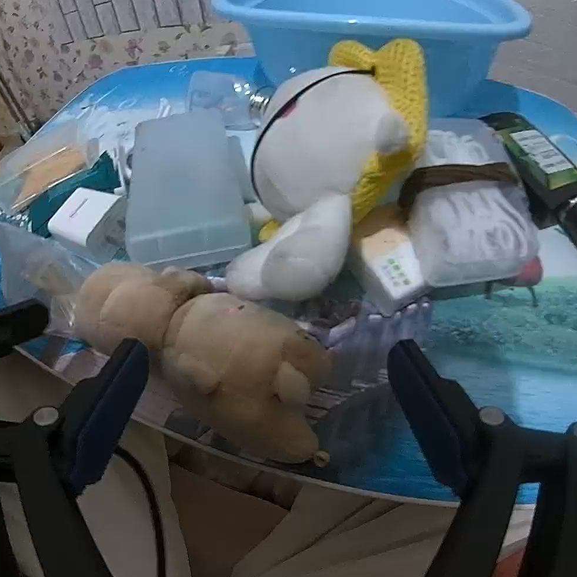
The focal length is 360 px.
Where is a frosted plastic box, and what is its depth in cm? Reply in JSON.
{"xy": [186, 212], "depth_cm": 17.1}
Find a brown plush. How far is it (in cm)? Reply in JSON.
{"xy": [238, 363], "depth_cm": 10.7}
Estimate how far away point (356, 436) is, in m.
0.126
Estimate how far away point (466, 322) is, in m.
0.148
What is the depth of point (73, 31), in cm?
89.8
